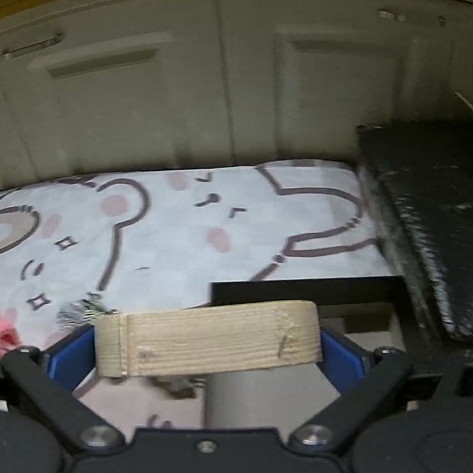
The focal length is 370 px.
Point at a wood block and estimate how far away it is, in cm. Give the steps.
Location: (209, 343)
Endpoints: (204, 307), (210, 374)
Size in pixels = √((210 − 204)² + (374 − 307)²) = 67 px
Real size ≈ 2.1 cm
Distance = focal length × real size ÷ size in pixels = 370 × 2.1 ÷ 67 = 11.6 cm
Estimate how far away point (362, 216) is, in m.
0.480
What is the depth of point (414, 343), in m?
0.313
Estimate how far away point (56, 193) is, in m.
0.542
